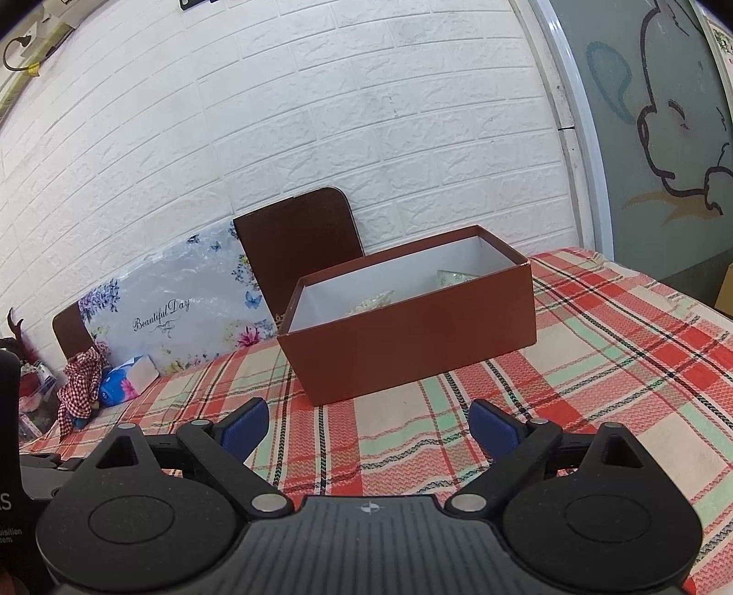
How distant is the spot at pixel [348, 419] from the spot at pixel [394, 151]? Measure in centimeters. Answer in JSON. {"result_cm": 47.2}
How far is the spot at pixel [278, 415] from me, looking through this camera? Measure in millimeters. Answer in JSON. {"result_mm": 401}
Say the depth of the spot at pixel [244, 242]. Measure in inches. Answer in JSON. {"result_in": 23.0}
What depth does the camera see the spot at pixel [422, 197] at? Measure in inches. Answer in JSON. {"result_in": 23.8}
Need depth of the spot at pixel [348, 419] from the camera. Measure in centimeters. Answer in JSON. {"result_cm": 36.1}
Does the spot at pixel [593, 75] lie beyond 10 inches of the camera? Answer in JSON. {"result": true}
